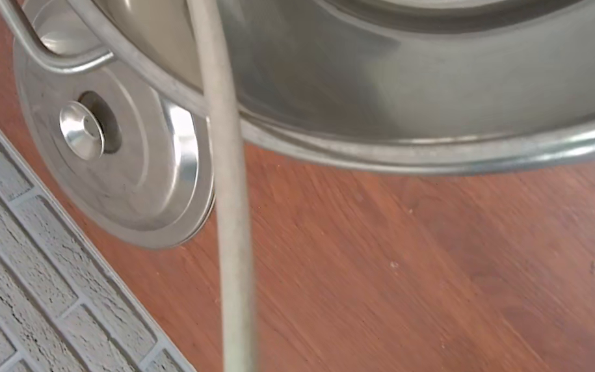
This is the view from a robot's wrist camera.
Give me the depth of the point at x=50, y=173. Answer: 47.8 centimetres
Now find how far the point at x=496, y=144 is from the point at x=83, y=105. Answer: 36.6 centimetres
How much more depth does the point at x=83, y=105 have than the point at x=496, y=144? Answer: 27.2 centimetres
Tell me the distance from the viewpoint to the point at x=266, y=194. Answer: 36.5 centimetres
